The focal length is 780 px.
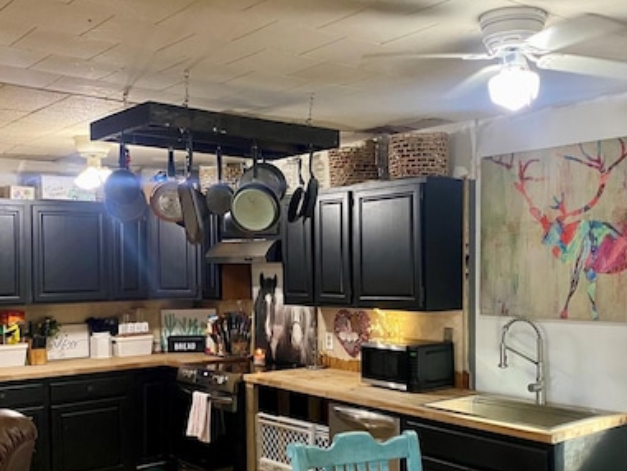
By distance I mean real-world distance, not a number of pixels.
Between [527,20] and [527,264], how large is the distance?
1818mm

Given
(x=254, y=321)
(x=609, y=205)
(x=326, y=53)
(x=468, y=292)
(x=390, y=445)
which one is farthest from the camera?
(x=254, y=321)

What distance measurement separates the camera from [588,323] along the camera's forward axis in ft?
12.5

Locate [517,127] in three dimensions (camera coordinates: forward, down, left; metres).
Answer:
(4.24, -0.58, -1.10)

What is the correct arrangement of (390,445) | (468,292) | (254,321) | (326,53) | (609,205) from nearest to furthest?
(390,445) → (326,53) → (609,205) → (468,292) → (254,321)

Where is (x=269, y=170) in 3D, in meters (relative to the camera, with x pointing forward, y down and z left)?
(3.68, -0.30, 0.20)

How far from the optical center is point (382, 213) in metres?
4.51

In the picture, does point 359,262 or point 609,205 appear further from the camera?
point 359,262

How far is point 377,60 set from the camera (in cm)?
316

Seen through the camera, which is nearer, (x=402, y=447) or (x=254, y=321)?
(x=402, y=447)

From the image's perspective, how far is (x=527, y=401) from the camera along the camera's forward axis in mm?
4056

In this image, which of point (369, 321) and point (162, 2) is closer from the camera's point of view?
point (162, 2)

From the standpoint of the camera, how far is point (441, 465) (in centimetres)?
375

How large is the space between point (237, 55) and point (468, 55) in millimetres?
889

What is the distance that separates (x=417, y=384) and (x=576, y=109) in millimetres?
1669

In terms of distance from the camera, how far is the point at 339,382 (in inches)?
184

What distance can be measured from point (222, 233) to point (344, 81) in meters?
2.75

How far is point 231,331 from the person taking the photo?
6209 millimetres

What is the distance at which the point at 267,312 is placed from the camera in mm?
5892

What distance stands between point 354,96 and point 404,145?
2.64 feet

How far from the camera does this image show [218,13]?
2639mm

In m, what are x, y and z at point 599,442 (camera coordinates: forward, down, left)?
(3.50, 0.95, -1.32)

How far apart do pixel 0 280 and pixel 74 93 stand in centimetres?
239
